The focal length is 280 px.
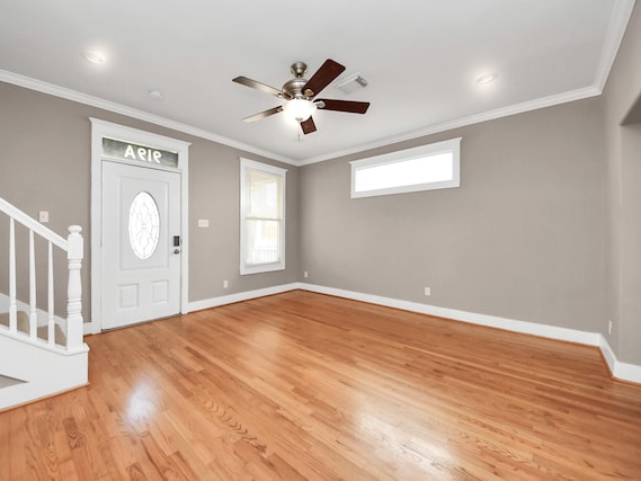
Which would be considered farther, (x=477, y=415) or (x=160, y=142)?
(x=160, y=142)

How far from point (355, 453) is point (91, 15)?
341 cm

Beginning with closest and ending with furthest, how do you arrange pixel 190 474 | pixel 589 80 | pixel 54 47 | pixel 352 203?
1. pixel 190 474
2. pixel 54 47
3. pixel 589 80
4. pixel 352 203

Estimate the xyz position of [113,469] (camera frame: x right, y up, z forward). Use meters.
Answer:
(-1.05, -1.16, 1.33)

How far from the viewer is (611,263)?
2818mm

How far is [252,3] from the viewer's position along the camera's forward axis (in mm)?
1897

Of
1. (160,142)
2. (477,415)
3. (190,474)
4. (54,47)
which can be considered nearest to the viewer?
(190,474)

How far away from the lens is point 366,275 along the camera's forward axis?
4.93 m

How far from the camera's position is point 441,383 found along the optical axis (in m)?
2.30

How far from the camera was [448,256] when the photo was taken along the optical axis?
13.3 feet

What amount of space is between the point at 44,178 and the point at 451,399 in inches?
174

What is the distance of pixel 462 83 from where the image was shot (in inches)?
119

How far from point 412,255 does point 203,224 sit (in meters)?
3.32

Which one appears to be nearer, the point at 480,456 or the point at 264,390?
the point at 480,456

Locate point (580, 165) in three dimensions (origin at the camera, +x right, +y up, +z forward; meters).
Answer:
(2.85, 0.83, 3.23)

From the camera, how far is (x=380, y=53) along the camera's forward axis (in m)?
2.47

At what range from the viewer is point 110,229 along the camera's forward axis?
3.26 metres

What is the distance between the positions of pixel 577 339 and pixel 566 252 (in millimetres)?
958

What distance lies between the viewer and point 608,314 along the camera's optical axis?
9.60ft

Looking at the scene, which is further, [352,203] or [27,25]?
[352,203]

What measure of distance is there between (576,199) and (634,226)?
0.96m

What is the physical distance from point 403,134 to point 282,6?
2.94 meters

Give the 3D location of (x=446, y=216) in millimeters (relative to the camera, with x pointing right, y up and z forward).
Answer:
(1794, 339, 4093)
